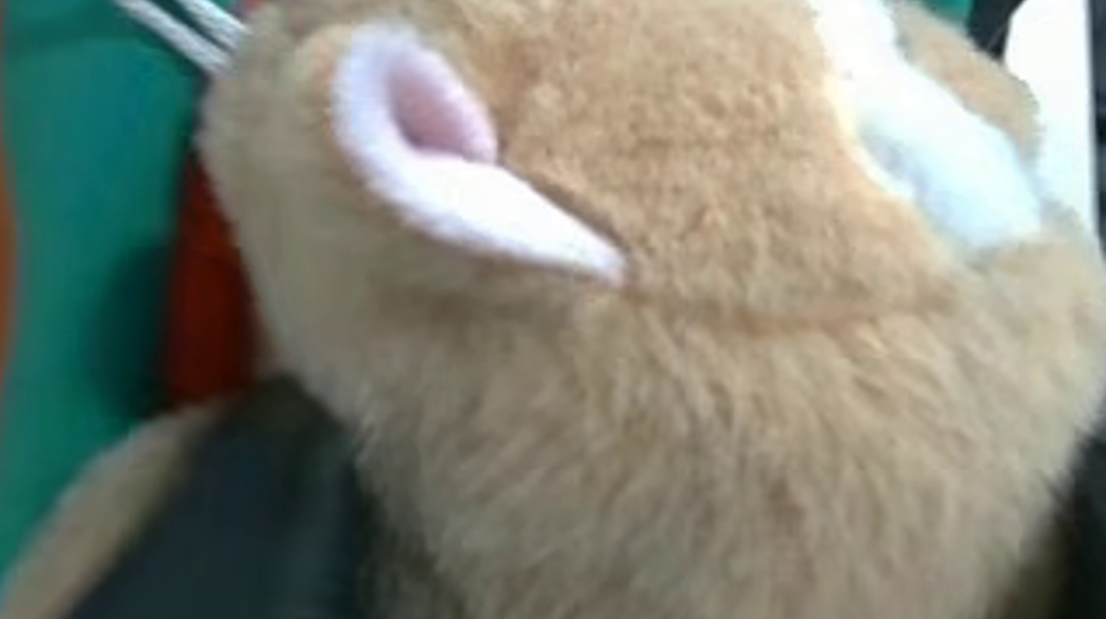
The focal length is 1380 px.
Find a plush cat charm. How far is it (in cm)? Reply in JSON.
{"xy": [669, 266], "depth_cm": 7.5}
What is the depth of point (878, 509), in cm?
7.3
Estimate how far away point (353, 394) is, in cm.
8.0
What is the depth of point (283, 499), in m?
0.075
